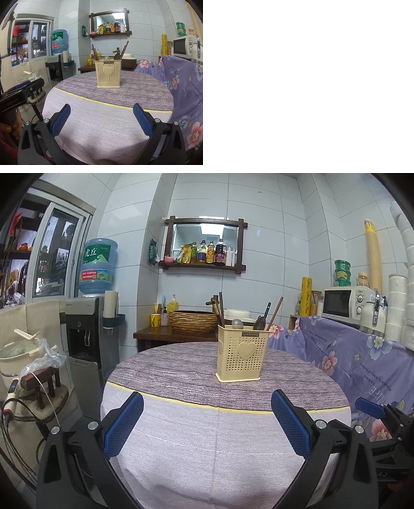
[request] The cream perforated utensil holder seen at (241, 354) or the round table seen at (181, 444): which one is farther away from the camera?
[reply] the cream perforated utensil holder
[request] The woven basket seen at (192, 320) or the dark spoon seen at (259, 322): which one is farther away from the camera?
[reply] the woven basket
[request] The spot at pixel (74, 305) or the spot at pixel (190, 283): which one is farther away from the camera?
[reply] the spot at pixel (190, 283)
[request] The spot at pixel (217, 360) or the spot at pixel (295, 398): which one is farther away from the camera?
[reply] the spot at pixel (217, 360)
